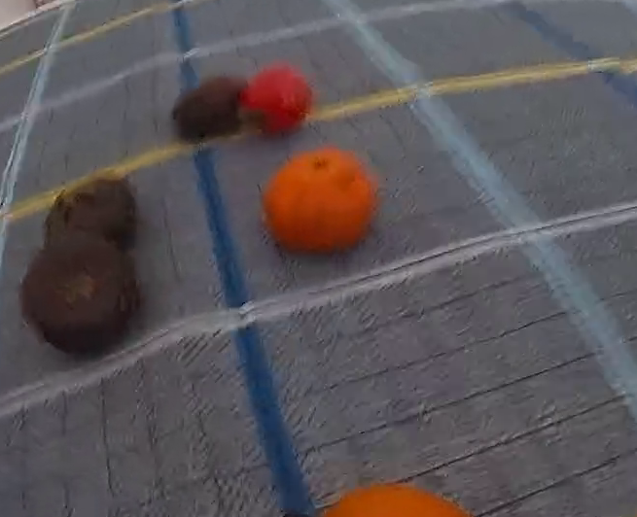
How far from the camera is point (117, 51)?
375 millimetres

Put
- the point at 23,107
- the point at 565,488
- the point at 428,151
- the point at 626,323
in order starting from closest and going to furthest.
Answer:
the point at 565,488 → the point at 626,323 → the point at 428,151 → the point at 23,107

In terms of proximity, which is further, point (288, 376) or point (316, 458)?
point (288, 376)

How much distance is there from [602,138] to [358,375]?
0.531 feet

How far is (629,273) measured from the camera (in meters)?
0.186

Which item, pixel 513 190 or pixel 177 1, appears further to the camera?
pixel 177 1

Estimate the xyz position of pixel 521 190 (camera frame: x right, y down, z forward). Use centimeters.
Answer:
(7.7, -2.8, 22.2)

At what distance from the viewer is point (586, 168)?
0.229 m

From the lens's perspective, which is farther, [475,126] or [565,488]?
[475,126]

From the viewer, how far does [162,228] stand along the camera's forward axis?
0.759 ft

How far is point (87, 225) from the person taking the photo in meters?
0.210

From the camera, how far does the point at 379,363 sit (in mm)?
173

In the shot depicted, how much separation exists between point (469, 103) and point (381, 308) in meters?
0.132

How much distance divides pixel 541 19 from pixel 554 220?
20.1 cm

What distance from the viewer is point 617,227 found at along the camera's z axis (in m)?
0.202

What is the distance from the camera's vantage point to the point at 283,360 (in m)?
0.179

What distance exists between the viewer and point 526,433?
0.492 ft

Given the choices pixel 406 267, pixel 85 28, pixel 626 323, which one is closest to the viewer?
pixel 626 323

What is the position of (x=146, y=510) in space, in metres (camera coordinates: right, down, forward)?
(-0.050, 0.066, 0.150)

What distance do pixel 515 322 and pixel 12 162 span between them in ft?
0.888

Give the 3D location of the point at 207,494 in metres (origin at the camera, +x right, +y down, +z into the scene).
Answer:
(-0.032, 0.061, 0.151)

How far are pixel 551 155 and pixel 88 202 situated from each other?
186mm

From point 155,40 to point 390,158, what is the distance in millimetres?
222
